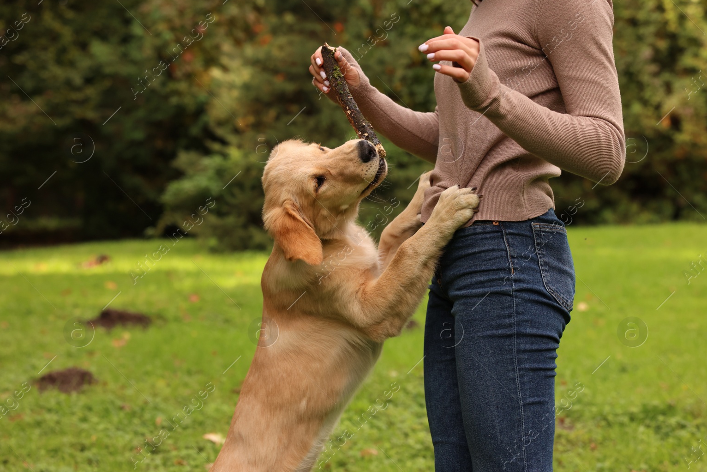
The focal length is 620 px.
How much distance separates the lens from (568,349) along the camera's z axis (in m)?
6.38

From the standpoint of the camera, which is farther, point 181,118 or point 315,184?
point 181,118

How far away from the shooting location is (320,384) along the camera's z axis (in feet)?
8.89

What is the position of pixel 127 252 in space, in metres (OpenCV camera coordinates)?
(-5.30, 0.38, 14.53)

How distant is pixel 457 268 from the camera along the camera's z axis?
202 cm

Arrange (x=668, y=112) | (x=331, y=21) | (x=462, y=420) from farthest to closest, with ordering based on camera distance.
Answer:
1. (x=668, y=112)
2. (x=331, y=21)
3. (x=462, y=420)

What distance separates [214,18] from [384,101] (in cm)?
1440

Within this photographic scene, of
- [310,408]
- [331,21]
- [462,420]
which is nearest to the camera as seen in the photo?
[462,420]

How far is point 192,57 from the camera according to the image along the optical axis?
1699cm

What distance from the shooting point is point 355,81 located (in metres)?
2.53

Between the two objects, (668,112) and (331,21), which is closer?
(331,21)

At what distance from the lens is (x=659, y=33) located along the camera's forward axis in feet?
53.3

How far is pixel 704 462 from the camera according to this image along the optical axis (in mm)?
3937

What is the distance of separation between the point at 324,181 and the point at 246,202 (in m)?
9.78

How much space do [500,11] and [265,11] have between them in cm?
1426

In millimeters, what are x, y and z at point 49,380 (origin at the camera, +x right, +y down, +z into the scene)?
(-2991, 1418, 6085)

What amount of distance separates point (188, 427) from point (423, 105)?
977 cm

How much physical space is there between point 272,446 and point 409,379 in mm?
3301

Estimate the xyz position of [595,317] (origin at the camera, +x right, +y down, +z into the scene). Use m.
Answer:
(2.90, 0.98, 7.41)

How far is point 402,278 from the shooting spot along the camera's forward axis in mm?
2408

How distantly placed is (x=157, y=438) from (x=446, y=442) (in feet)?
11.1

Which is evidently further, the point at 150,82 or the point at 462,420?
the point at 150,82

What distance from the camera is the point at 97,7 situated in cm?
2022
